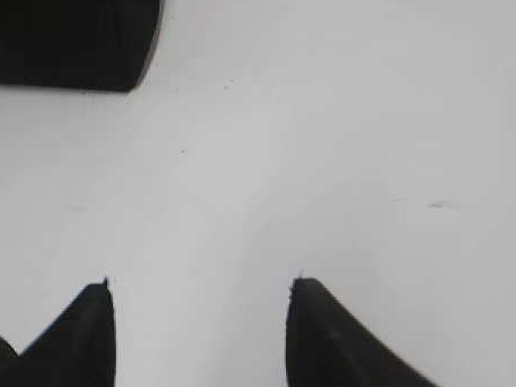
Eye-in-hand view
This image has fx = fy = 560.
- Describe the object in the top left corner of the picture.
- A plain black object with a rounded corner
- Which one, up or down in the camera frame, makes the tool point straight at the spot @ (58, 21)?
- Shift up.
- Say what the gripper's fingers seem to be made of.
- They seem to be made of dark plastic or rubber.
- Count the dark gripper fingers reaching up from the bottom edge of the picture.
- Two
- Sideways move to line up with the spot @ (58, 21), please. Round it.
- That's 0.09 meters to the left.
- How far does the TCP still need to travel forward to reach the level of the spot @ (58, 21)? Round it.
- Approx. 0.29 meters.
